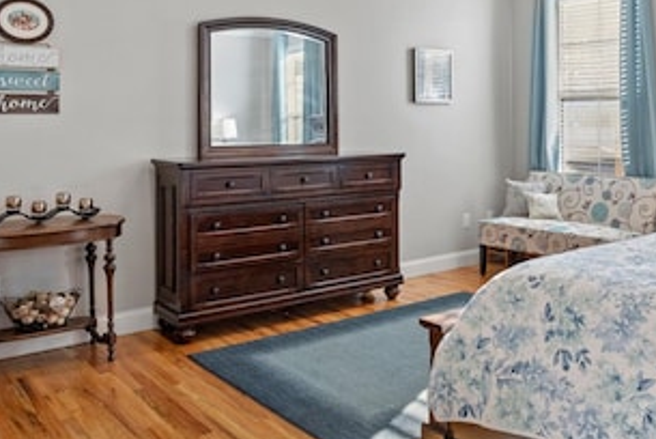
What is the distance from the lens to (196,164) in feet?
13.6

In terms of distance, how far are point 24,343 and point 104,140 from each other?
3.84ft

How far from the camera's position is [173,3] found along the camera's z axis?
14.3ft

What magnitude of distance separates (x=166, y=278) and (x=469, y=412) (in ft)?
8.18

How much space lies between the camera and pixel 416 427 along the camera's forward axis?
297cm

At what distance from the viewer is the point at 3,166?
3.98 metres

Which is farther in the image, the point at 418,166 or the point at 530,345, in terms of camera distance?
the point at 418,166

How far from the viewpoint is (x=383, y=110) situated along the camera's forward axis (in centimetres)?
540

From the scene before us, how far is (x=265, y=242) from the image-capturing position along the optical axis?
4466 millimetres

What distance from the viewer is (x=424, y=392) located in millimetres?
3339

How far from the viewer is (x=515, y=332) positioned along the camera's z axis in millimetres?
2217

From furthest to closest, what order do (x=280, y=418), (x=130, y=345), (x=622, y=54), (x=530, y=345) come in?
(x=622, y=54)
(x=130, y=345)
(x=280, y=418)
(x=530, y=345)

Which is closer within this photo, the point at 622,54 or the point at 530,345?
the point at 530,345

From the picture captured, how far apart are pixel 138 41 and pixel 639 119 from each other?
3546mm

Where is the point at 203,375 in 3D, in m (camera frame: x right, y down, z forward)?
(-0.60, 0.76, 3.70)

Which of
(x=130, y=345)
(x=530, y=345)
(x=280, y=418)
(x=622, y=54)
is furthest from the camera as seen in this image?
(x=622, y=54)

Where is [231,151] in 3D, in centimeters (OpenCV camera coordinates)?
(-61, -45, 464)

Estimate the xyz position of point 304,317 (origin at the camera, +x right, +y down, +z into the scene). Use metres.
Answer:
(-0.13, 0.61, 4.66)

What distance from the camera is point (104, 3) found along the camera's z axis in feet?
13.6

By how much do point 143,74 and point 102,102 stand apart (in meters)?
0.29

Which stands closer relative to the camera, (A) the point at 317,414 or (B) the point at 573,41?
(A) the point at 317,414

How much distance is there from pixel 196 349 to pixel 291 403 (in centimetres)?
99

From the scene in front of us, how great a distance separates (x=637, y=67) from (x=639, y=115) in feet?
1.17
